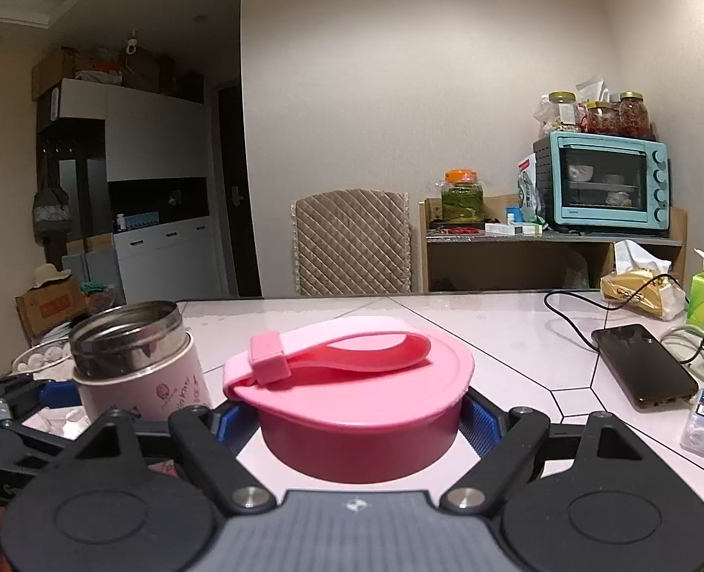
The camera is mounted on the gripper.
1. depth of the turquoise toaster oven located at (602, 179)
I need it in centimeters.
Around 91.9 centimeters.
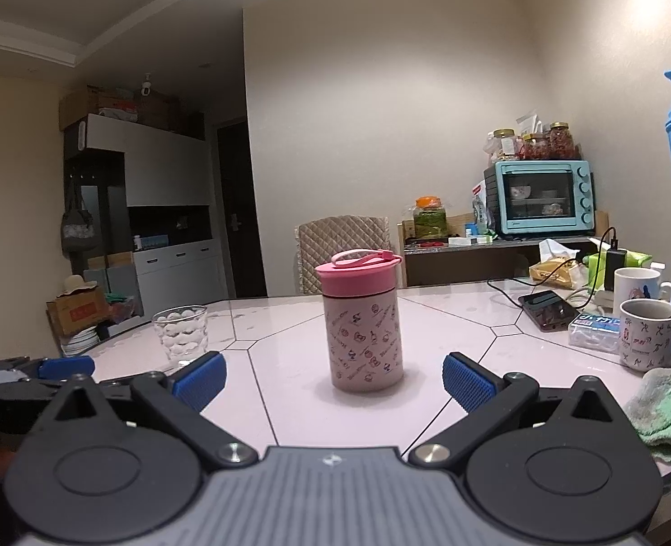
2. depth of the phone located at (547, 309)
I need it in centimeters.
Around 47.4 centimeters.
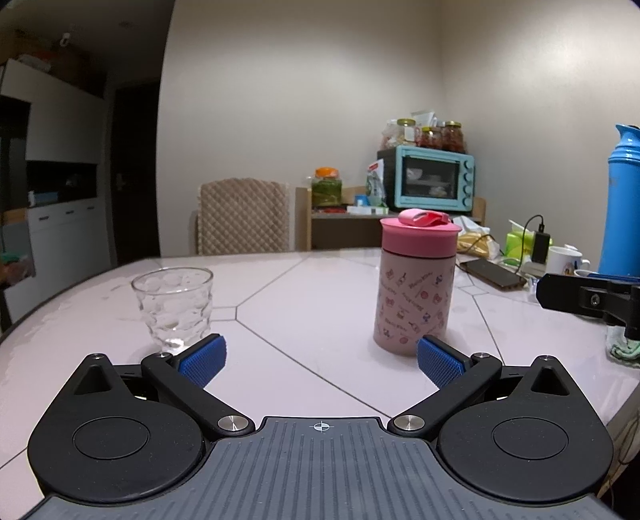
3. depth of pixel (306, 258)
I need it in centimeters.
Around 71.1 centimeters.
